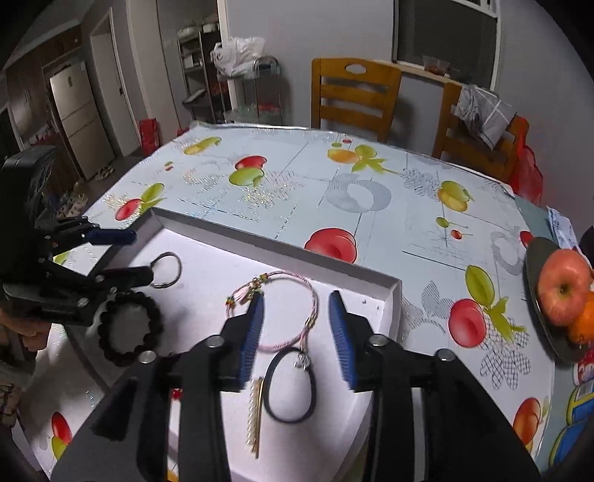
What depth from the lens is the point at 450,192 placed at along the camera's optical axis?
0.299 metres

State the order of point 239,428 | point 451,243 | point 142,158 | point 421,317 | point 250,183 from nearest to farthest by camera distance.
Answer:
point 239,428, point 421,317, point 451,243, point 250,183, point 142,158

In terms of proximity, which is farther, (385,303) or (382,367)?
(385,303)

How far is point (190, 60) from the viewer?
160.6 cm

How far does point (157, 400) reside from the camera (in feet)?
0.160

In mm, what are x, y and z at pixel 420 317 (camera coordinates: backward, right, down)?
(-180, 116, 68)

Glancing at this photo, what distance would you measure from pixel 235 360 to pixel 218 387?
0.042ft

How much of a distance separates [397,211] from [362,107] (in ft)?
2.908

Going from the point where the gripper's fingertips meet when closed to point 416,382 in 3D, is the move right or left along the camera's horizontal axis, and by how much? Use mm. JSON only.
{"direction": "right", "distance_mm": 38}

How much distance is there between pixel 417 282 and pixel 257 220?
19.3 centimetres

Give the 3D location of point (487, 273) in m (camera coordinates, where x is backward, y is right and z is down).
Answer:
(-0.201, 0.232, 0.036)

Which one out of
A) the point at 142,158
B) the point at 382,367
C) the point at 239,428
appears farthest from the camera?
the point at 142,158

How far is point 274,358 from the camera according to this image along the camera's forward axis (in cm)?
16.3

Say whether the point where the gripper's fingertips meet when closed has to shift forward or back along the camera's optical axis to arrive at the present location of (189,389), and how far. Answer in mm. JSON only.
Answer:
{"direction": "back", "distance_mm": 76}

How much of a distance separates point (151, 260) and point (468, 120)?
1.046 m

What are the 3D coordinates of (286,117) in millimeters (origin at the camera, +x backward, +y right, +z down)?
(-1208, -48, -745)

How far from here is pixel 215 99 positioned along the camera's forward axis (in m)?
1.963

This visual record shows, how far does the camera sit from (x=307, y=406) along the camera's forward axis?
5.39 inches

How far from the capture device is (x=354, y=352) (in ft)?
0.238

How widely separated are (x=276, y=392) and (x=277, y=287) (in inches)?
3.69

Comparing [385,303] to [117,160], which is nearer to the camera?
[385,303]

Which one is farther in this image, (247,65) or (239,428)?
(247,65)

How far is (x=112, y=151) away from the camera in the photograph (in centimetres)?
236.0

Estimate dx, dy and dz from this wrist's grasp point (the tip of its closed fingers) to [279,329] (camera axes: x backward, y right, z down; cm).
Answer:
(-5.1, -1.4, 3.5)

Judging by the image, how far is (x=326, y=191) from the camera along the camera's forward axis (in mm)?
303

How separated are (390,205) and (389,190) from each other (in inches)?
1.29

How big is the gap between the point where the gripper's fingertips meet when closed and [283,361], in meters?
0.066
